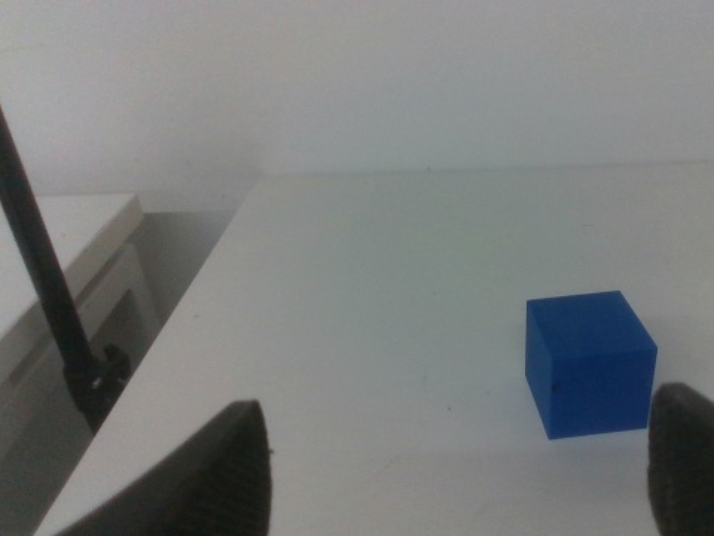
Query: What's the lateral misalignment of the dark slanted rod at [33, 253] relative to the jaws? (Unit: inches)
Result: Left: 11 inches.
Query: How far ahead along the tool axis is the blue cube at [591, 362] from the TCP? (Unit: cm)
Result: Around 17 centimeters.
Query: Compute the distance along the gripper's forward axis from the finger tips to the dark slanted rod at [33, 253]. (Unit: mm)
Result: Around 314 millimeters.
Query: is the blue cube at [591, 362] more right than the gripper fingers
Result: Yes.
